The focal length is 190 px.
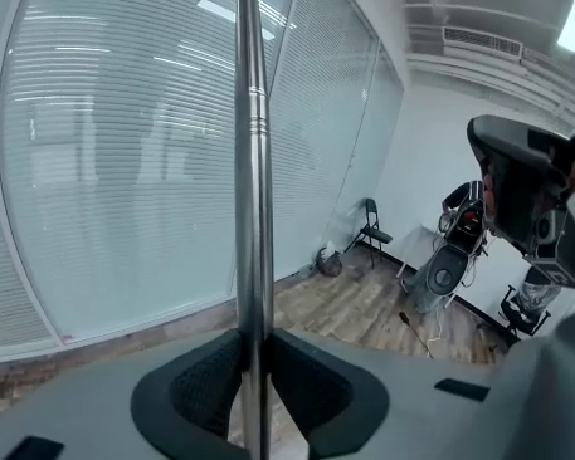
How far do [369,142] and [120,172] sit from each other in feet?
6.299

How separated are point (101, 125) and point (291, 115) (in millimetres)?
841

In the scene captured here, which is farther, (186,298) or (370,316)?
(370,316)

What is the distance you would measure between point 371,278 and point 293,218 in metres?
1.225

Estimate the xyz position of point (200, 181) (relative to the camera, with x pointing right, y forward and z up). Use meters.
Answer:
(-0.356, 0.728, 0.207)

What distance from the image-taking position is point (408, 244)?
7.718ft

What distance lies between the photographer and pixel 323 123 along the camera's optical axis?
1.134m

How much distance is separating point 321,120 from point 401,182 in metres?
1.675

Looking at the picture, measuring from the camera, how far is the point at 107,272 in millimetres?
553

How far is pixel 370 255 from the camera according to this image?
252.7 cm

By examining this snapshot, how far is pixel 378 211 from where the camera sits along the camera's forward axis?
8.144ft

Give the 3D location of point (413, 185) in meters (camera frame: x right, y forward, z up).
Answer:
(1.562, 2.193, 0.550)

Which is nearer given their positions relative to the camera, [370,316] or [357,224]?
[370,316]

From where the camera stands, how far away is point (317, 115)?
106.0cm

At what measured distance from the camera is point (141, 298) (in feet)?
2.350

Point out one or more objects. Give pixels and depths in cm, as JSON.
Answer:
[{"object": "pole", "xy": [252, 208], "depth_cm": 9.1}]

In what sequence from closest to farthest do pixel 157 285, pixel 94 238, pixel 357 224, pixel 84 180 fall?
pixel 84 180
pixel 94 238
pixel 157 285
pixel 357 224

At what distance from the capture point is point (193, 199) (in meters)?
0.734
